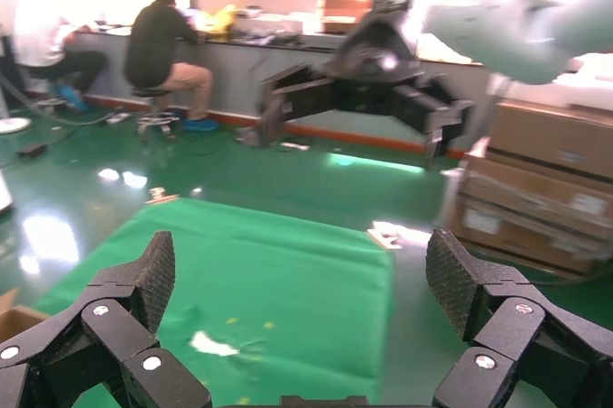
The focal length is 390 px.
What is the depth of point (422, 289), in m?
2.002
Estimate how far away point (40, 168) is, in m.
2.997
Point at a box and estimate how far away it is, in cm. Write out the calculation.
Location: (586, 148)
Opposite edges: (570, 182), (587, 110)
Apparent size = √((587 − 570)² + (182 − 110)²) = 74 px
Real size ≈ 30.4 cm
Distance from the camera = focal length × real size / apparent size = 390 × 30.4 / 74 = 160.2 cm
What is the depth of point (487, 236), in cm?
204.9
